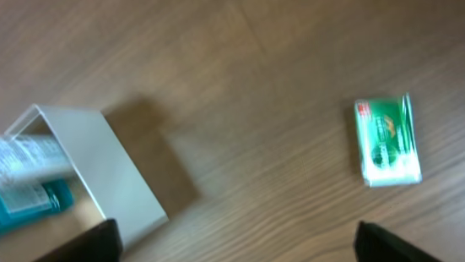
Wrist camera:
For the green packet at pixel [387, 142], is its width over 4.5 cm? Yep.
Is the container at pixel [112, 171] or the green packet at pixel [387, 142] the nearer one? The green packet.
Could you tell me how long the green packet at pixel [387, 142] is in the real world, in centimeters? About 9.6 cm.
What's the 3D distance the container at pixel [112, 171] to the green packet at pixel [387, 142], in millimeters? About 330 mm.
